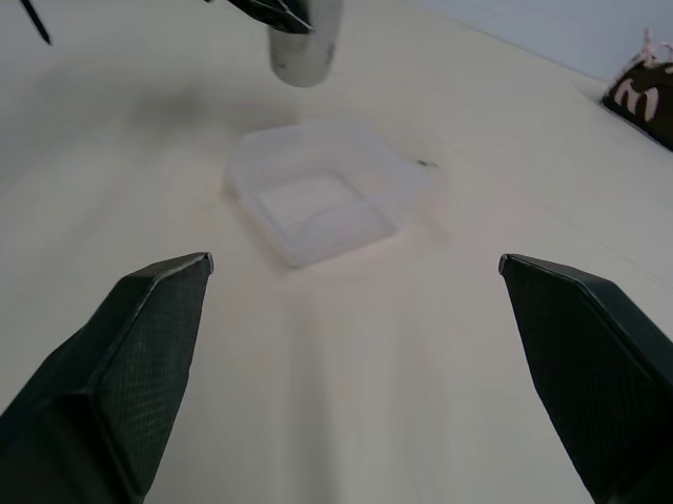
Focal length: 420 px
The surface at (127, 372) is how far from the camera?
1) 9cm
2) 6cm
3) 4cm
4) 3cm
2) 6cm
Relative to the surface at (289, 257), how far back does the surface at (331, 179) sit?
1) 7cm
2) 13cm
1) 7cm
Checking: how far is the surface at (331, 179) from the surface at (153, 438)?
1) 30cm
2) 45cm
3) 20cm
1) 30cm
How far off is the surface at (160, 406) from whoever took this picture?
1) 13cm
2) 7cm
2) 7cm
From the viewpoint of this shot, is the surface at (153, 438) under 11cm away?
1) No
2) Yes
2) Yes
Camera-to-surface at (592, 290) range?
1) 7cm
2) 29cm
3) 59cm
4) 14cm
1) 7cm
